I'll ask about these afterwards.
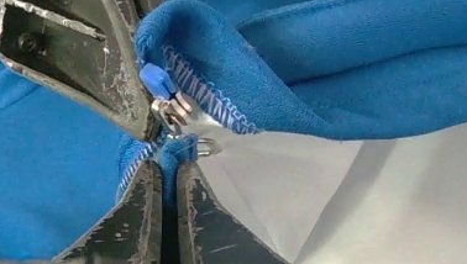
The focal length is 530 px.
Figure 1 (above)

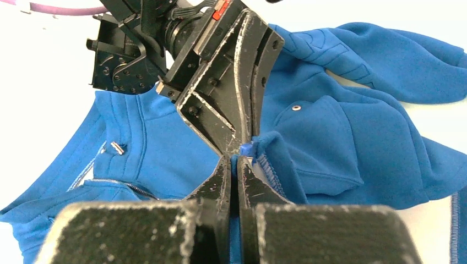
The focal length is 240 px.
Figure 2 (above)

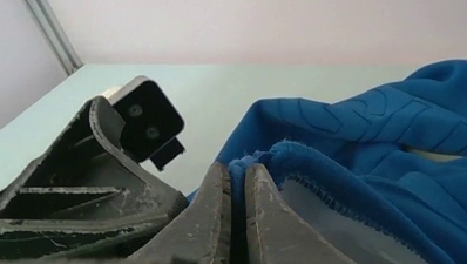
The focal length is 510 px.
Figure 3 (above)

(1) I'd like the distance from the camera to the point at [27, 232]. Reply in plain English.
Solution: That's 0.188 m.
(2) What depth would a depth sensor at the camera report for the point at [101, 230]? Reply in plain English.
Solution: Its depth is about 0.179 m.
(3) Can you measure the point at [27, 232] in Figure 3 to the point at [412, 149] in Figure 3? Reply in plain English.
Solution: I get 0.370 m.
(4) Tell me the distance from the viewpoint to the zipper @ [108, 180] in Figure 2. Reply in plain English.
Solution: It's 0.340 m away.
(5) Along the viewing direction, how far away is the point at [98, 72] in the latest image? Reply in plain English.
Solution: Around 0.961 m.
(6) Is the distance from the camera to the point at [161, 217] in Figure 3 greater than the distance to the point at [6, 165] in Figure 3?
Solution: No.
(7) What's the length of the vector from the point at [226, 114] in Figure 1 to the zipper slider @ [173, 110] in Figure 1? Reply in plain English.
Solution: About 0.015 m apart.
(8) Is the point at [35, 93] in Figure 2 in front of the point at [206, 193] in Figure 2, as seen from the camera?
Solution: No.
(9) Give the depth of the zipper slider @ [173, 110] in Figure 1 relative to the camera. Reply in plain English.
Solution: Maybe 0.149 m.
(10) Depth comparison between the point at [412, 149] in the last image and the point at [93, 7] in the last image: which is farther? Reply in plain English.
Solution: The point at [93, 7] in the last image lies farther out.
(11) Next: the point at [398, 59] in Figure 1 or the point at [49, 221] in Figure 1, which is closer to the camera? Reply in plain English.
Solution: the point at [398, 59] in Figure 1
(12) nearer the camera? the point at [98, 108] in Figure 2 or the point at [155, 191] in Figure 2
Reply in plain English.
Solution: It looks like the point at [155, 191] in Figure 2 is nearer.
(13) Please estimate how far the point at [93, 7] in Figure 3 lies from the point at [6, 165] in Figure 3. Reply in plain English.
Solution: Estimated: 0.321 m.
